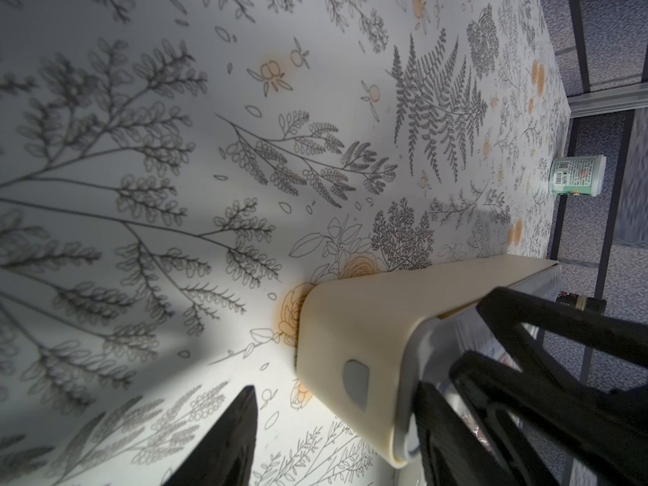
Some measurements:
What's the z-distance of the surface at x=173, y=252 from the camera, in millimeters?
92
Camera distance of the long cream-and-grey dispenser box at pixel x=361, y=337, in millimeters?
100
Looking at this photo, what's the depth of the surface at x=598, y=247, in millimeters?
563
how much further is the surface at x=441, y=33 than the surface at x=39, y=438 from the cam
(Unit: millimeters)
107
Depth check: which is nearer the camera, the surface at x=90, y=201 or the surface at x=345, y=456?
surface at x=90, y=201
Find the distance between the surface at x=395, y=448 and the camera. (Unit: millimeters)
91
